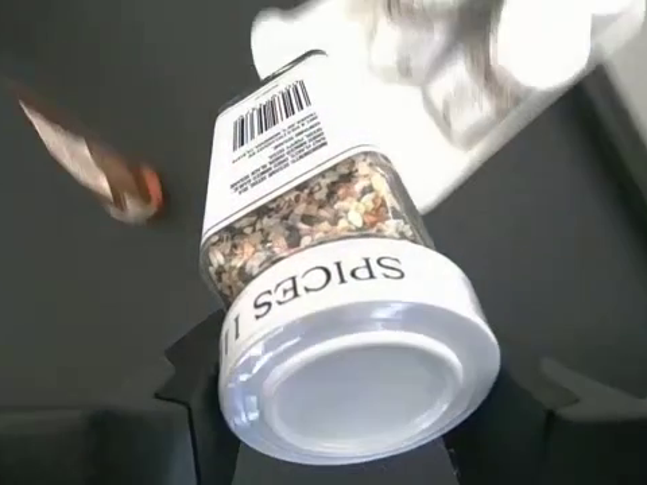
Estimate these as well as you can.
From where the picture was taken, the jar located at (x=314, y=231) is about 77 mm away.
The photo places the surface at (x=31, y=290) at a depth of 308 mm.
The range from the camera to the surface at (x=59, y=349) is 308 mm.
